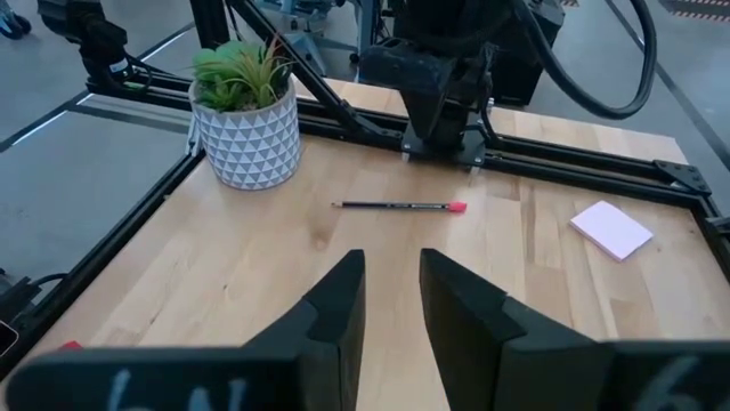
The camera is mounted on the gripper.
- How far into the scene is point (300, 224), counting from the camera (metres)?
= 0.482
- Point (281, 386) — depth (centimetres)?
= 3.7
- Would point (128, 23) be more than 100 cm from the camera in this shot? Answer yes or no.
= yes
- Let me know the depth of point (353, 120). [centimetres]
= 57.7
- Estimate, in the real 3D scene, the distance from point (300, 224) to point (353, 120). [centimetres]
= 19.2
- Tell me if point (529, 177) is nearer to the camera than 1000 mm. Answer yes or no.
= yes
